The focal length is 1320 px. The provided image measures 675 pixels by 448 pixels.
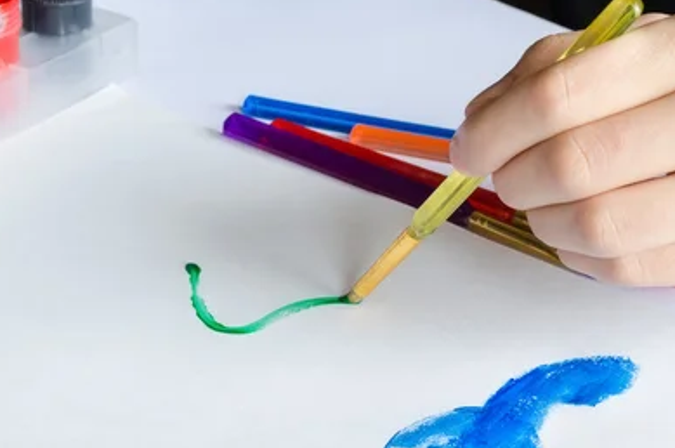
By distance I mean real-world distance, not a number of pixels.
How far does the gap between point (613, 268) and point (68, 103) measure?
1.01 feet

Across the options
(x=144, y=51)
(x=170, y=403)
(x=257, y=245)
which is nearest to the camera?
(x=170, y=403)

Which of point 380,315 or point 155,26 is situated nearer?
point 380,315

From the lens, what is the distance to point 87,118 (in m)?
0.69

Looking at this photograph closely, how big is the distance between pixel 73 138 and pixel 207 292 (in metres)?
0.15

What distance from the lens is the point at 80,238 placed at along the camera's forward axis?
23.5 inches

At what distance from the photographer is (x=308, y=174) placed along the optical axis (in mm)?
665

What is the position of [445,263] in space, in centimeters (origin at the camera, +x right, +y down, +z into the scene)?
(5, 2, 61)

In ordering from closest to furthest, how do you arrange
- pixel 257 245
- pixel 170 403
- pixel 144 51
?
pixel 170 403 < pixel 257 245 < pixel 144 51

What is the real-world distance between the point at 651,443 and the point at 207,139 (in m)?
0.29

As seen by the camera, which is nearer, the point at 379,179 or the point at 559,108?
the point at 559,108

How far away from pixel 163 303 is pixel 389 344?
0.10 meters

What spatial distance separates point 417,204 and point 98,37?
0.21m

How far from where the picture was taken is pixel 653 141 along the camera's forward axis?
52cm

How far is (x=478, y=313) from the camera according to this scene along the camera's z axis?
0.58 meters

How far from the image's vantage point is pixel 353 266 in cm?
60

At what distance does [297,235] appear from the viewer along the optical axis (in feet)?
2.02

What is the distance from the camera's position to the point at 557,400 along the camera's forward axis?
1.73 feet

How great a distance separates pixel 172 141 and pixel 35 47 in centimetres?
10

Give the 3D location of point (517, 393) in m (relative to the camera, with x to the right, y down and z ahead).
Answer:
(0.07, 0.07, 0.53)

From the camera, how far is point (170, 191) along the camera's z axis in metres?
0.64

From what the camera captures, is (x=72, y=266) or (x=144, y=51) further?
(x=144, y=51)

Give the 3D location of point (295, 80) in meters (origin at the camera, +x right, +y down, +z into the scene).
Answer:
(-0.02, -0.08, 0.74)
